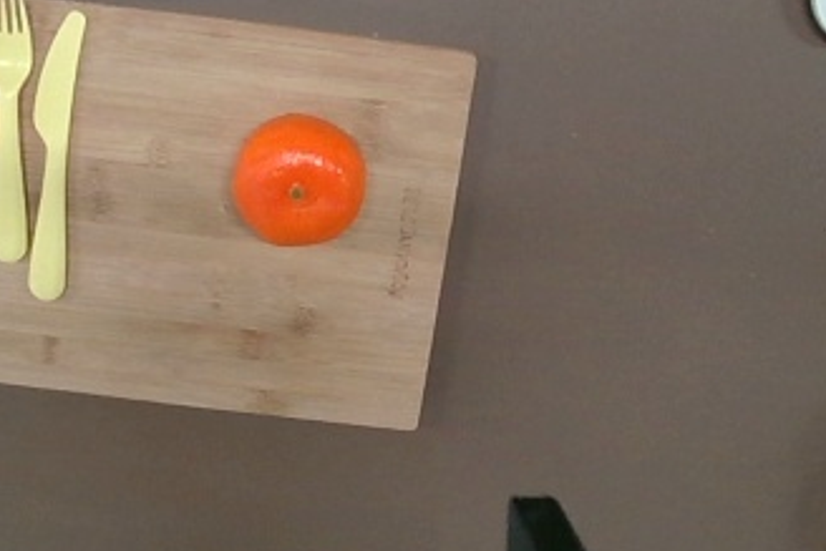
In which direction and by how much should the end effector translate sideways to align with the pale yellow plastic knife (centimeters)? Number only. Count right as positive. -12.4
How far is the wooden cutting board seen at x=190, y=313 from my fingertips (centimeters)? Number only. 43.6
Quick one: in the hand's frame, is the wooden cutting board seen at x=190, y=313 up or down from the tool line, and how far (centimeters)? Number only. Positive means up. -7.6
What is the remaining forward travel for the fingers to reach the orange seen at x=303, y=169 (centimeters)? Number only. 36.3
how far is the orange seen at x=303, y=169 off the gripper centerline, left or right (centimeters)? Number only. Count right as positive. +1.9
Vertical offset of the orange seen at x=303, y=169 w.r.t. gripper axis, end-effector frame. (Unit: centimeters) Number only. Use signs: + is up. +1.9
